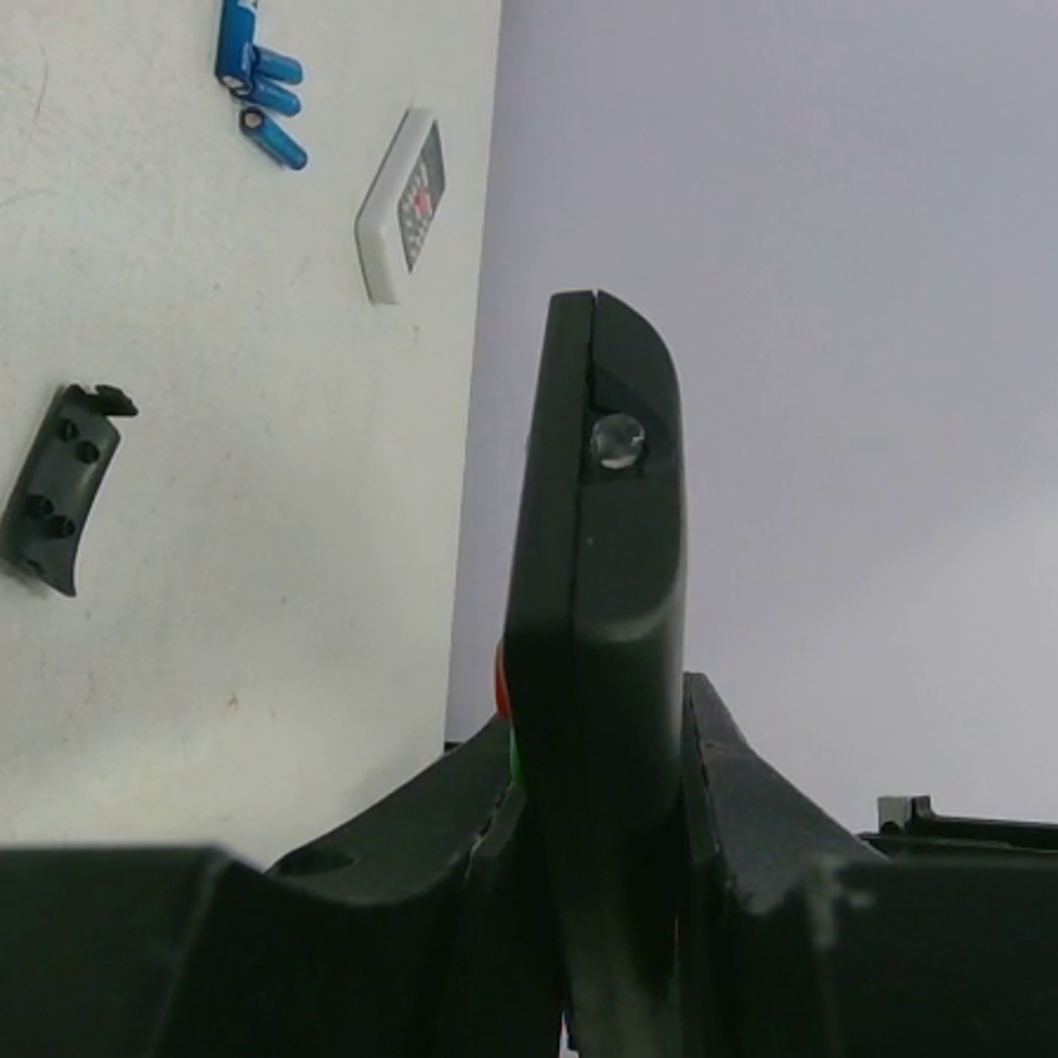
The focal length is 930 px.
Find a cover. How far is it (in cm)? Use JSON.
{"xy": [60, 485], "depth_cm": 25.7}
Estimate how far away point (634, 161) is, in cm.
82.9
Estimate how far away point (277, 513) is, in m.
0.416
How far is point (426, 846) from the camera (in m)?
0.077
